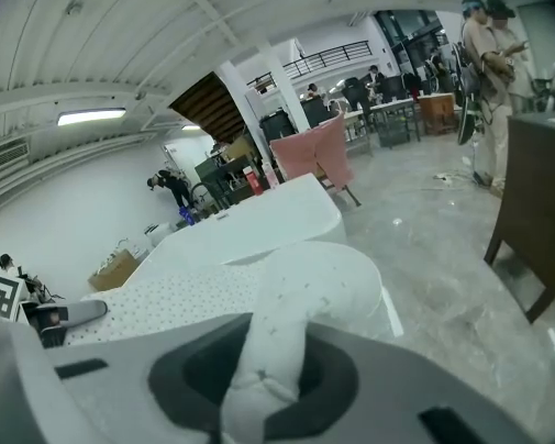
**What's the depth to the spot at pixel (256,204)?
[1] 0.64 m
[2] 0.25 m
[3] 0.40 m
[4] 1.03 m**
4

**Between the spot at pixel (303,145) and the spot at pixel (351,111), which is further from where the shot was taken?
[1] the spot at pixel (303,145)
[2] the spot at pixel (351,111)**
2

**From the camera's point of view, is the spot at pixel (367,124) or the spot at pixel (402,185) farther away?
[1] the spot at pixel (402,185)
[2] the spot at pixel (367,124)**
2

